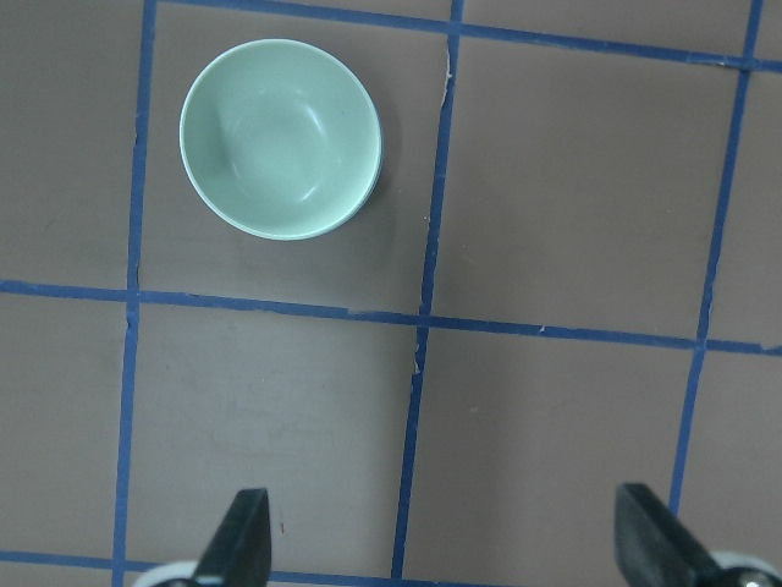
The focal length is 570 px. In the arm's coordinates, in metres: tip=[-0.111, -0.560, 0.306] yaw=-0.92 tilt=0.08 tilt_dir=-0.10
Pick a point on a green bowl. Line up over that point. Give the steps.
Green bowl: at (281, 137)
Where the gripper would land: (393, 342)
Gap right in the image ≈ -0.085 m
Gap up in the image ≈ 0.168 m
Image right, in the arm's axes = (cos(yaw), sin(yaw)) = (cos(-0.92), sin(-0.92)) = (0.606, -0.796)
Image up, in the arm's axes = (-sin(yaw), cos(yaw)) = (0.796, 0.606)
Move = gap right × image right + gap up × image up = -0.085 × (0.606, -0.796) + 0.168 × (0.796, 0.606) = (0.082, 0.169) m
New position = tip + move = (-0.111, -0.560) + (0.082, 0.169) = (-0.029, -0.391) m
Length of the move = √(0.082² + 0.169²) = 0.188 m
Lined up to begin with (within 0.02 m)? 0.188 ≥ 0.02, so no
